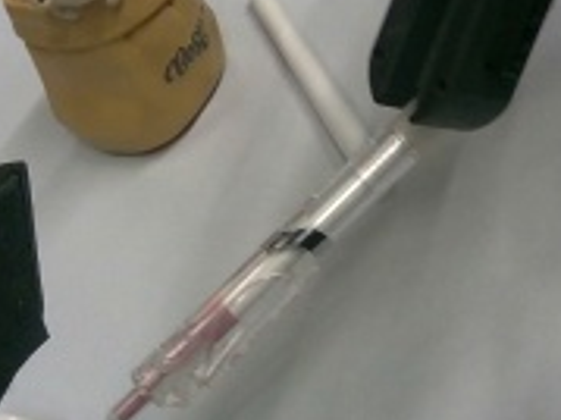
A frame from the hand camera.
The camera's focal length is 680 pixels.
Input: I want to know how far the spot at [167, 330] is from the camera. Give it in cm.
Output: 24.6
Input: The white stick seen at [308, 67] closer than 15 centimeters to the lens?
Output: No
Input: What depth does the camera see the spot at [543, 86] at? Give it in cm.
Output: 26.9
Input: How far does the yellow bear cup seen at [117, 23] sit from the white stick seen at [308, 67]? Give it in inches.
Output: 3.3
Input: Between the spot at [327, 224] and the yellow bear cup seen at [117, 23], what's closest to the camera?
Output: spot at [327, 224]
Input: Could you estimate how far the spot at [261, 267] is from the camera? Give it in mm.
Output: 159
